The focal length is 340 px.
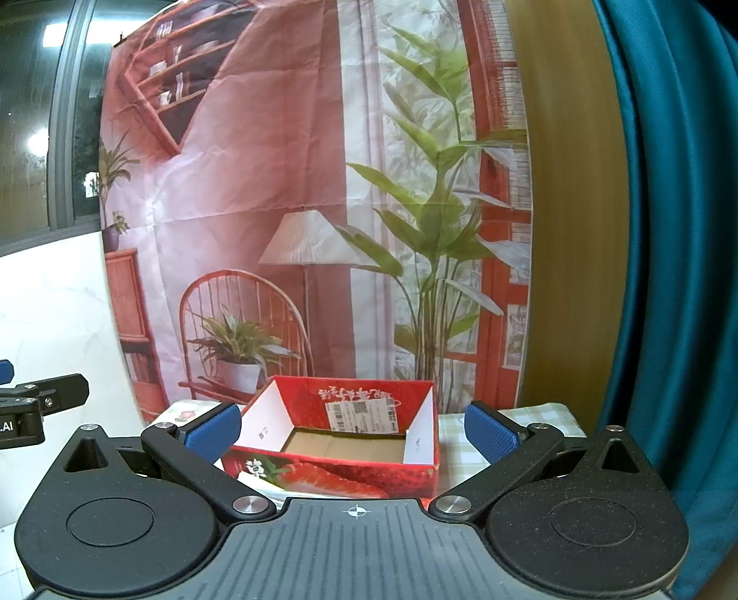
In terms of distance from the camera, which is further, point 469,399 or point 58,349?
point 58,349

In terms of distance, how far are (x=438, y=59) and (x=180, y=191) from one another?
738 mm

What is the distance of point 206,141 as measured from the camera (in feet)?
2.486

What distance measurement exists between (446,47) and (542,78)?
22.2 cm

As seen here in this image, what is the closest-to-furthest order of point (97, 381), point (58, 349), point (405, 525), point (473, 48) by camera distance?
1. point (405, 525)
2. point (473, 48)
3. point (58, 349)
4. point (97, 381)

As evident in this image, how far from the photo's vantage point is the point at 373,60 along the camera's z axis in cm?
60.5

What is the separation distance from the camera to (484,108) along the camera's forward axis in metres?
0.585

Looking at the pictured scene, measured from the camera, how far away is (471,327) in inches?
28.91

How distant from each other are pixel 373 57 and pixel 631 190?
2.110 ft

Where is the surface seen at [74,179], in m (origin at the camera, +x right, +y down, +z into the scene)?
(-1.176, -0.601, 1.007)

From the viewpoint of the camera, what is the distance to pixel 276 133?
71.1 centimetres

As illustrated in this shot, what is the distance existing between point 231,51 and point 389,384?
91.5 centimetres

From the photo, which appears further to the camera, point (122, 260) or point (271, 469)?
point (122, 260)

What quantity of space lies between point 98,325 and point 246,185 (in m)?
0.848

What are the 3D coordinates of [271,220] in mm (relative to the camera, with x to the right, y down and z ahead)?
(-191, -238, 780)

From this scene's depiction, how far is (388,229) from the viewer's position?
72.0cm

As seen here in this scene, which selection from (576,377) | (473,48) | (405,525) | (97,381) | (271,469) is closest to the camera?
(405,525)

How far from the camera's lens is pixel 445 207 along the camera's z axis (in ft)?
2.213

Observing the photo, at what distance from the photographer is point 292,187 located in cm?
74.2

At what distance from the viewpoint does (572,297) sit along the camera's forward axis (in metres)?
0.651

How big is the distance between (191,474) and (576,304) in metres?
0.799

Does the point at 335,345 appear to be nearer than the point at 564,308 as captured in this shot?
No

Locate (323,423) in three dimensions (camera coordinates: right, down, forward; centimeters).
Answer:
(-5.7, 20.4, 67.1)
